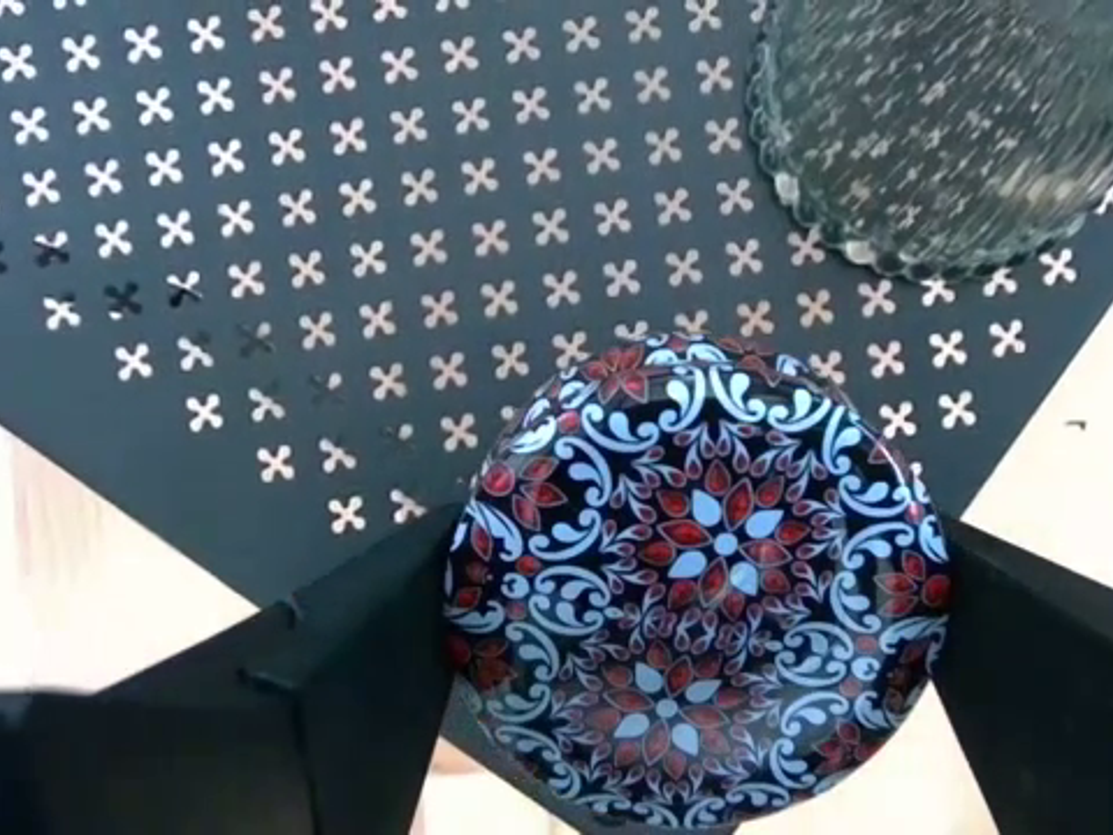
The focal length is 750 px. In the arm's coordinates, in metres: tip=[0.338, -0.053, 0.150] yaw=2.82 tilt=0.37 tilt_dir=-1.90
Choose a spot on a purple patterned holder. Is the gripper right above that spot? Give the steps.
Purple patterned holder: pixel (696, 583)
Going straight down, the gripper lands at: (695, 545)
Gap right in the image: about -0.002 m
Gap up in the image: about -0.001 m
Image right, in the arm's axes = (cos(yaw), sin(yaw)) = (cos(2.82), sin(2.82)) = (-0.949, 0.316)
Image up, in the arm's axes = (-sin(yaw), cos(yaw)) = (-0.316, -0.949)
Move = gap right * image right + gap up * image up = -0.002 * (-0.949, 0.316) + (-0.001) * (-0.316, -0.949) = (0.002, 0.000) m
Target = tip + move = (0.338, -0.053) + (0.002, 0.000) = (0.340, -0.053) m
Distance to move = sqrt(0.002^2 + 0.000^2) = 0.002 m
Lined up (within 0.02 m)? 0.002 < 0.02, so yes
